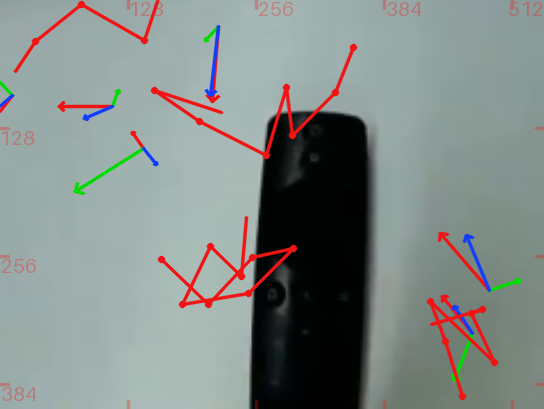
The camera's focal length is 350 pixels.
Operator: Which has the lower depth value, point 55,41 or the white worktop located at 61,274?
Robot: the white worktop located at 61,274
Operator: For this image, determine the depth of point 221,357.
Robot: 12.5 centimetres
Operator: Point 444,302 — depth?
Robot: 11.7 centimetres
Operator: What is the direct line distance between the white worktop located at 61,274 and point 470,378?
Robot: 18.9 centimetres
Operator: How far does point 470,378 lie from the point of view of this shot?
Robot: 10.7 centimetres
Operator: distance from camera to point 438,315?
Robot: 11.6 centimetres
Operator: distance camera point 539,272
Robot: 11.3 centimetres
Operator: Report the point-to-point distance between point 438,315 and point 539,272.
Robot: 5.2 centimetres
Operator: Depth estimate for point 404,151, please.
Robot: 13.6 centimetres
